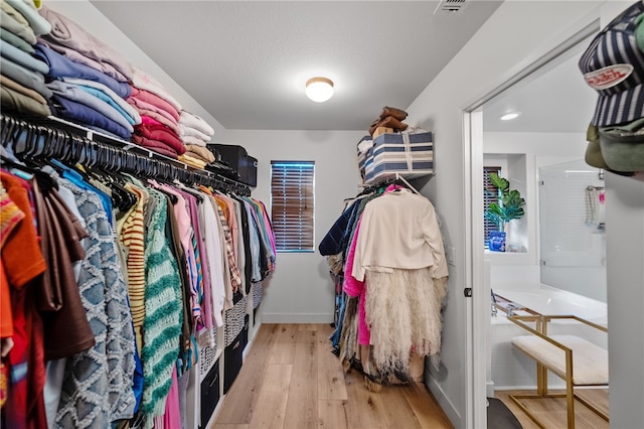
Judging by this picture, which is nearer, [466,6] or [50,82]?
[50,82]

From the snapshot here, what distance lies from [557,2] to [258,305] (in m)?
3.23

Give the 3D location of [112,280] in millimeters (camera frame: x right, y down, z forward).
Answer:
(-636, 200, 800)

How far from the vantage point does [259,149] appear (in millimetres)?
3385

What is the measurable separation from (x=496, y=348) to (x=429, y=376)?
620 mm

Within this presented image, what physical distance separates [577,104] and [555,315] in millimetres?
1849

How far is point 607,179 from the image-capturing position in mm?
858

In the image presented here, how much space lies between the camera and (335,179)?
3412 mm

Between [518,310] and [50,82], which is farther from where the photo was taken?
[518,310]

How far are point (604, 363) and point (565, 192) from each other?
1.97m

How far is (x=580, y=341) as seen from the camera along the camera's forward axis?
205 cm

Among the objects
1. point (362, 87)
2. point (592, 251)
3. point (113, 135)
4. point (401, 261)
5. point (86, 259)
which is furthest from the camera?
point (592, 251)

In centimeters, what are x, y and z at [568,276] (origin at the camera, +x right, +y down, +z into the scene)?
(283, 71, 303)

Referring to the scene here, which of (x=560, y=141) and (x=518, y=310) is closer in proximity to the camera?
(x=518, y=310)

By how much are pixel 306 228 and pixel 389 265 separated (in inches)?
70.8

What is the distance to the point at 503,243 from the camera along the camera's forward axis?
324cm

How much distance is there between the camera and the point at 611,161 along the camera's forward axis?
0.71 m

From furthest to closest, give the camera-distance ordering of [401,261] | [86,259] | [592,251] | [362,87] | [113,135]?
1. [592,251]
2. [362,87]
3. [401,261]
4. [113,135]
5. [86,259]

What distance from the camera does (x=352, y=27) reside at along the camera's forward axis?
1.46m

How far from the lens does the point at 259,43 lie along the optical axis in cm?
161

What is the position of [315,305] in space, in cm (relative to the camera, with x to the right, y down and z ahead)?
(-8, 117, 338)

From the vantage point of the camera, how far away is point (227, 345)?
2.03 metres

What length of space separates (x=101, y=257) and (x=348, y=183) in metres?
2.86
